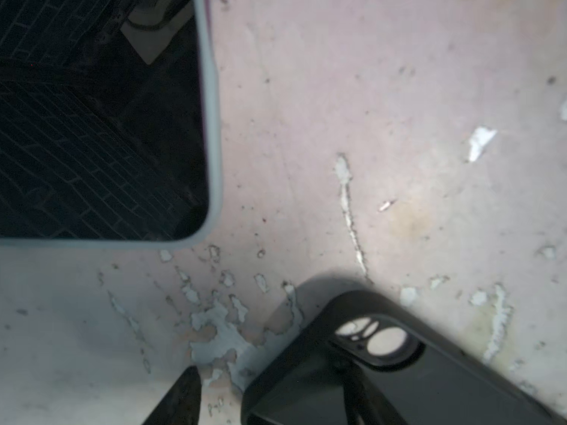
At what distance from the camera does the surface at (430, 79) appear in millimetres? Number only.
66
What distance is the surface at (93, 367) from the camera at in millimetres? Number only.
89
Find the distance between the surface at (20, 397) and the surface at (93, 367). [millimetres] Number only.
38
Could you work out the distance between the surface at (430, 79) and the surface at (93, 266) in millimetres? Number only.
106
What's the spatial distance between the surface at (170, 286) and the surface at (480, 341) in millimetres? Number only.
115
Tell me the distance between the camera and the surface at (93, 266). [millimetres] Number only.
75
